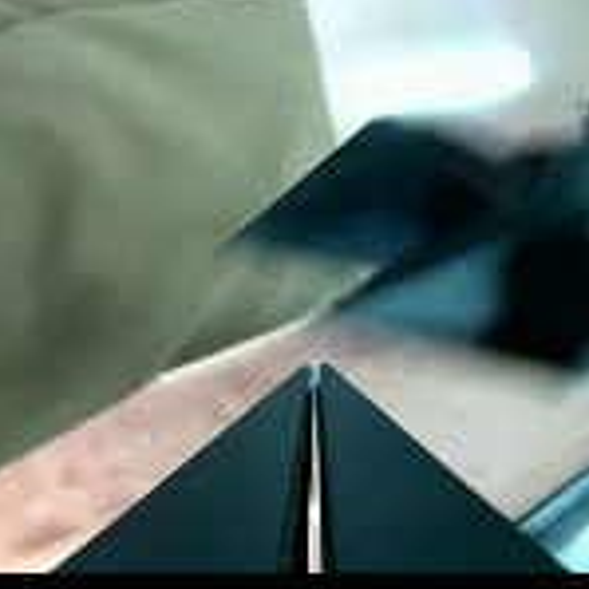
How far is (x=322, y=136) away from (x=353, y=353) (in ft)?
0.432

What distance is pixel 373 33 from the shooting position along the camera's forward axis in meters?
0.598

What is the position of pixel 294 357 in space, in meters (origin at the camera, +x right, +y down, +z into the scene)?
(0.000, 0.036, 0.546)

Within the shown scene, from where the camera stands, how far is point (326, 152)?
562 mm

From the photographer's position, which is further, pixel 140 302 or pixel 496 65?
pixel 496 65

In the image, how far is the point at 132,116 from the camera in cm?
46.8

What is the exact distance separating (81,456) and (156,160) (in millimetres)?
150

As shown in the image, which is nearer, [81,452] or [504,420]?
[81,452]

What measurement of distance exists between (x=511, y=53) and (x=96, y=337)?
407 mm

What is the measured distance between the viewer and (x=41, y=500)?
17.43 inches

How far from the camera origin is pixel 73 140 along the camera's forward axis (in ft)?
1.460

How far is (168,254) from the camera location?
0.480 m

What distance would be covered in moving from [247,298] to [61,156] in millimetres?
129

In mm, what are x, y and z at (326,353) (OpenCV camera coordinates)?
(19, 35, 562)

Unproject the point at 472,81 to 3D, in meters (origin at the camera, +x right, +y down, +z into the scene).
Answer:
(0.124, -0.150, 0.657)

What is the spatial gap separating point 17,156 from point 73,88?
0.148 feet

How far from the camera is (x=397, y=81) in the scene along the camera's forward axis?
608 mm

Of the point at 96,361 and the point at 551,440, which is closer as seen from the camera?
the point at 96,361

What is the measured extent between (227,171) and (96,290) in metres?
0.103

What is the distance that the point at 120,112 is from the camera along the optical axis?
46.3 cm

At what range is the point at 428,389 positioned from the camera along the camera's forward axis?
0.611m
